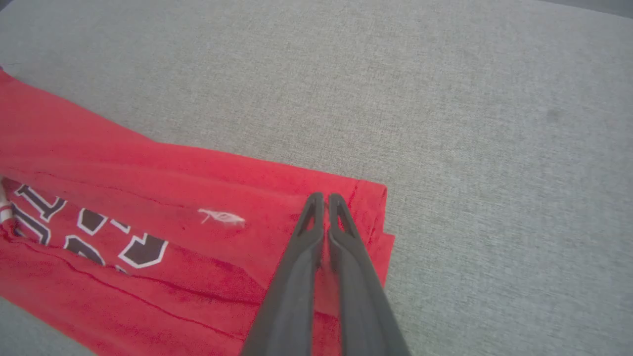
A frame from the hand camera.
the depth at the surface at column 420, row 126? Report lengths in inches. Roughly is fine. 7 inches
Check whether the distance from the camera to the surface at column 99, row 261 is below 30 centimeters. yes
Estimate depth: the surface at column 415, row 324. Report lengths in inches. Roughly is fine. 5 inches
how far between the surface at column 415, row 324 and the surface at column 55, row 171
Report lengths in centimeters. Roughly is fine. 28 centimeters
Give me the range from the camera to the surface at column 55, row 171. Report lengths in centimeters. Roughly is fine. 19 centimeters
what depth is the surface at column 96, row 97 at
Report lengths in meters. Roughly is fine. 0.22 meters
